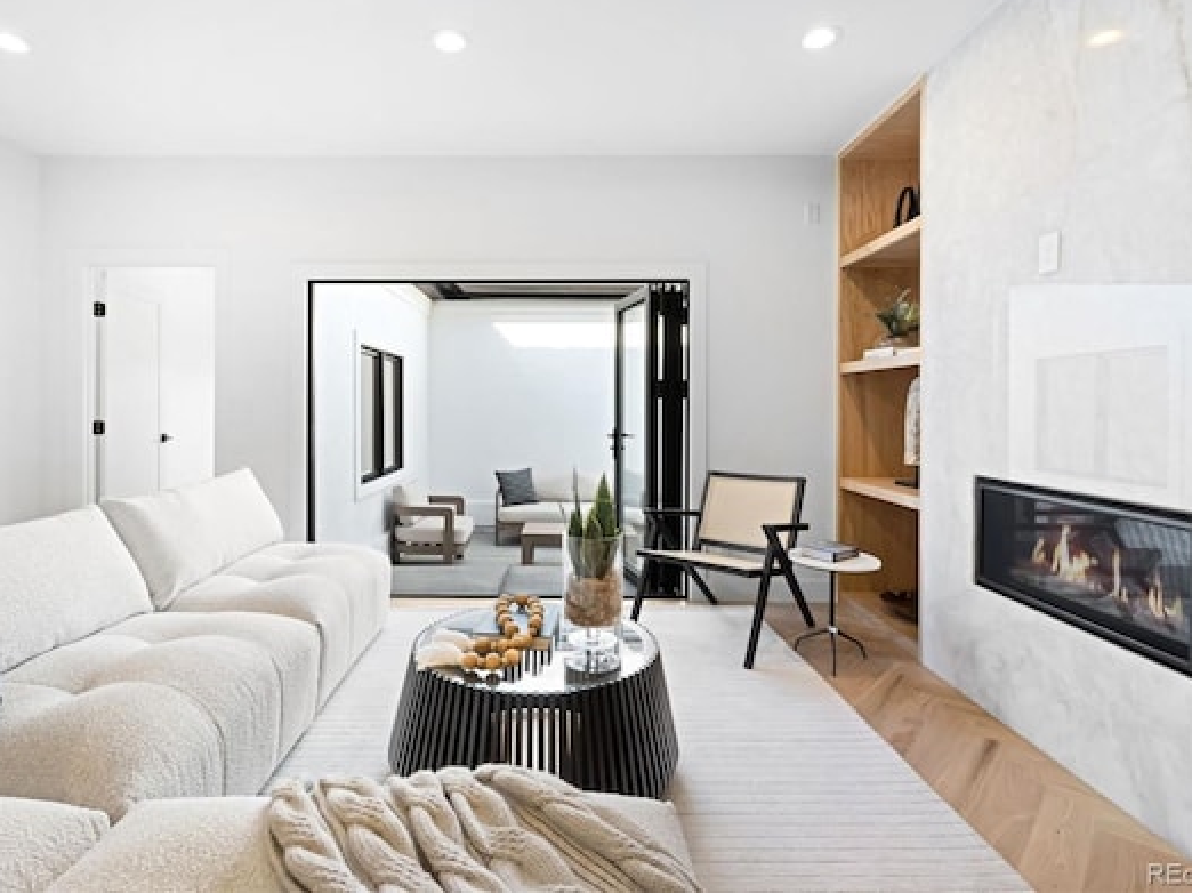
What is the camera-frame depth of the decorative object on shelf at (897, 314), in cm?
373.2
